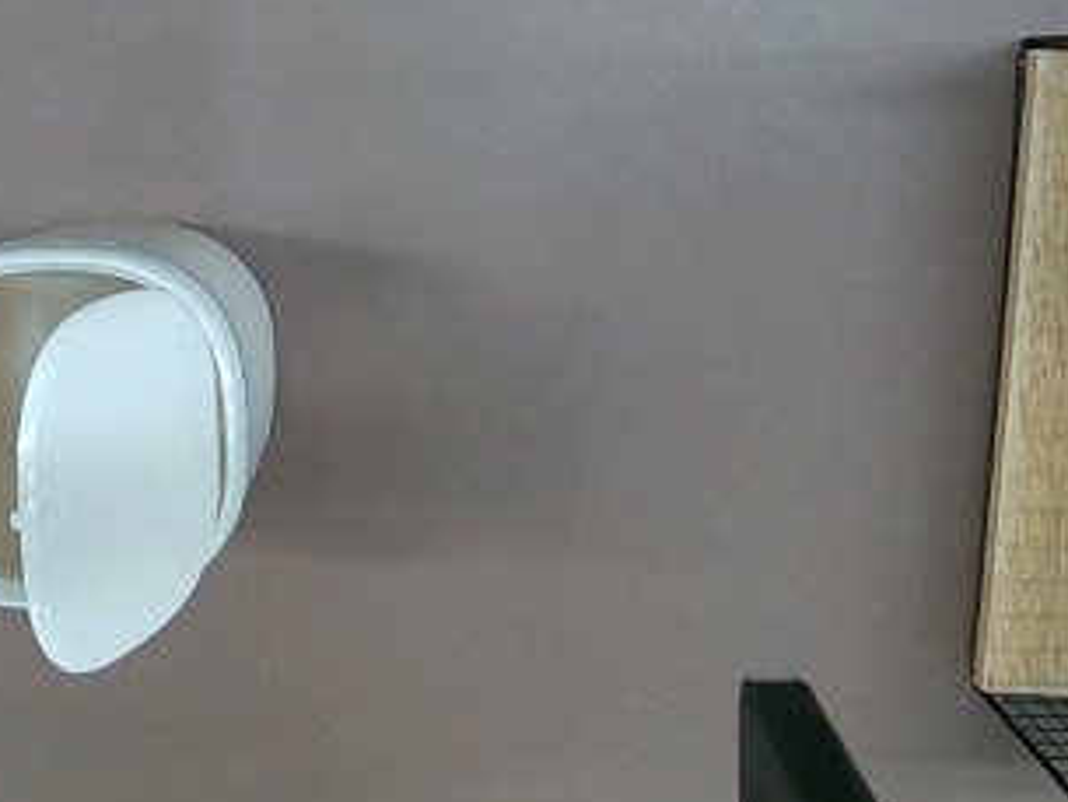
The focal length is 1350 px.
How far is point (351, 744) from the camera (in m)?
0.627
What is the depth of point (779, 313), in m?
0.604
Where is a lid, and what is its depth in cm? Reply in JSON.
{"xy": [117, 516], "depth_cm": 43.1}
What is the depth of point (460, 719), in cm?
62.5
